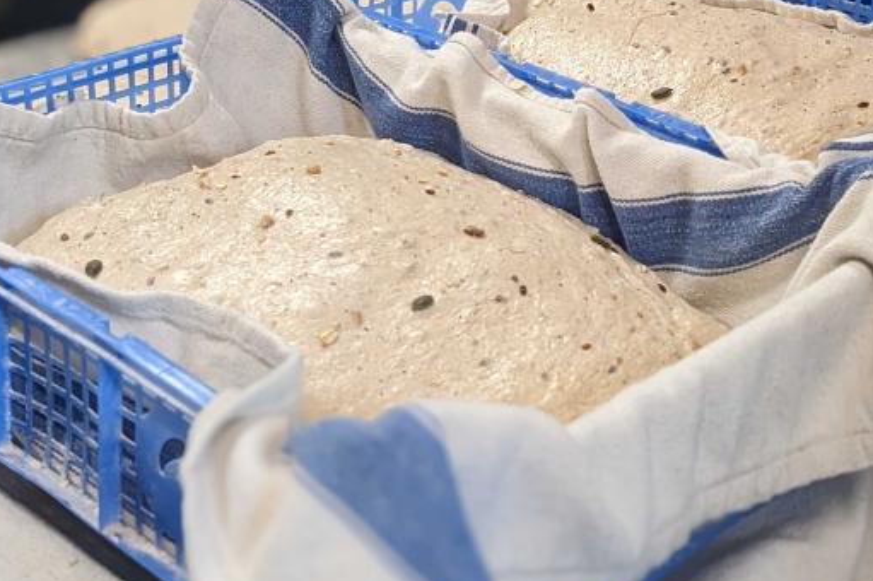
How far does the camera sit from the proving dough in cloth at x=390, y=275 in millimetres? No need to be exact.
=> about 1011 mm
